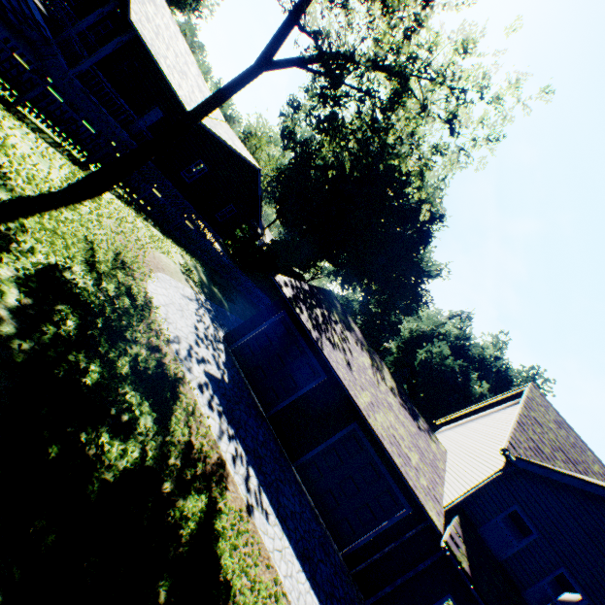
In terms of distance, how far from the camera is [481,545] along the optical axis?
401 inches

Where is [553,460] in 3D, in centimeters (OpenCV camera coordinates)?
(975, 618, 1198)

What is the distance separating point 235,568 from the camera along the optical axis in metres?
5.86

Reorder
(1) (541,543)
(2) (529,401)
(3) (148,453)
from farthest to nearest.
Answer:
(2) (529,401)
(1) (541,543)
(3) (148,453)

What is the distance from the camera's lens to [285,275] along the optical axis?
41.9 m

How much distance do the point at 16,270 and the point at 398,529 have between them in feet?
43.2

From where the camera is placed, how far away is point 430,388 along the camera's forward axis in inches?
1654

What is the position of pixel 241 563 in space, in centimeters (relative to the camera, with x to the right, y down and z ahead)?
(-119, 509, 602)

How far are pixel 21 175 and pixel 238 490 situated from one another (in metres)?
9.20

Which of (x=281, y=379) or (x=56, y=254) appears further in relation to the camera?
(x=281, y=379)

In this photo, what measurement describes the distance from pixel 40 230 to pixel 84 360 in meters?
3.36

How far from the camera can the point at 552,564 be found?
32.4 ft

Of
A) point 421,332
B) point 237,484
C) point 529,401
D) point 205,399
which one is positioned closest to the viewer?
point 237,484

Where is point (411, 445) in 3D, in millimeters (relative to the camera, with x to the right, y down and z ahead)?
(4379, 5761, 12430)

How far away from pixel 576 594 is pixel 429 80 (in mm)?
26873

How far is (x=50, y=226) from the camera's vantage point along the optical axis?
23.7 ft

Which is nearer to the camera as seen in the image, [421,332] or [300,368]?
[300,368]

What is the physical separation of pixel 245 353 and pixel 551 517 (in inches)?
486

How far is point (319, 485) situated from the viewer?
11788 millimetres

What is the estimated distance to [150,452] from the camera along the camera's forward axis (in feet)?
18.8

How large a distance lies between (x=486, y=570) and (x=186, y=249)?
19.0 metres

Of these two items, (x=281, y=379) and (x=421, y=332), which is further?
(x=421, y=332)

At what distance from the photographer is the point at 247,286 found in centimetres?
2666
